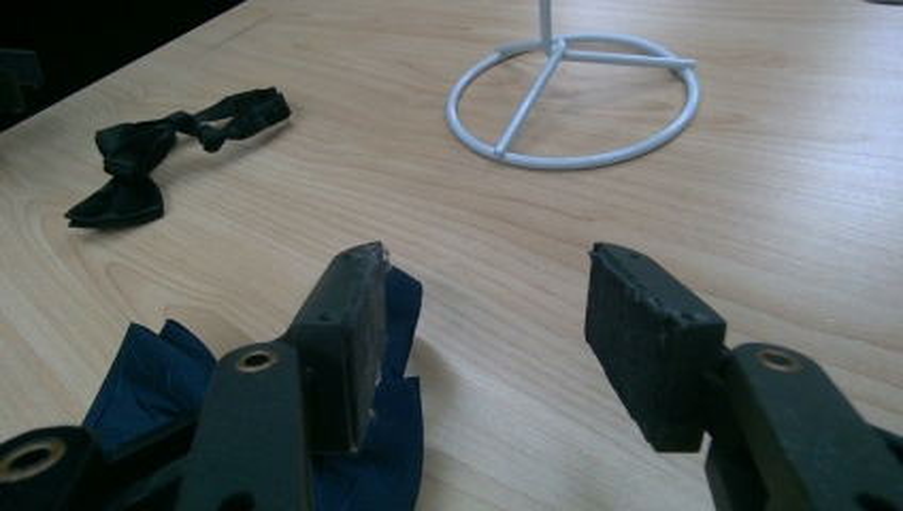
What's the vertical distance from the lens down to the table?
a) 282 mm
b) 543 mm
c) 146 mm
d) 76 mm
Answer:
c
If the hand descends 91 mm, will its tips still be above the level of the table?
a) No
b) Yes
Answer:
a
